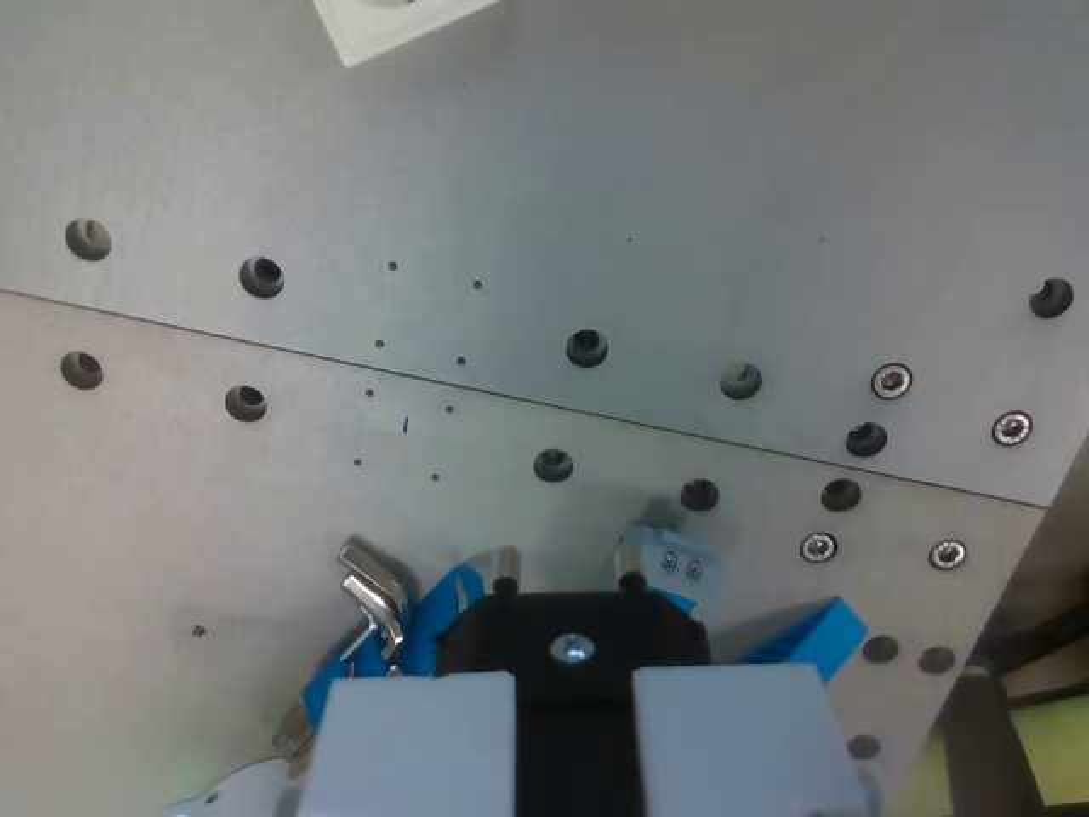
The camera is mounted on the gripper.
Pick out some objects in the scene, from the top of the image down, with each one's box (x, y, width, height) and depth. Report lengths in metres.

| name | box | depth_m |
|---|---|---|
| blue plastic block | [398, 565, 87, 111] | 0.486 |
| blue plastic block | [740, 599, 128, 84] | 0.506 |
| blue plastic block | [303, 633, 85, 99] | 0.499 |

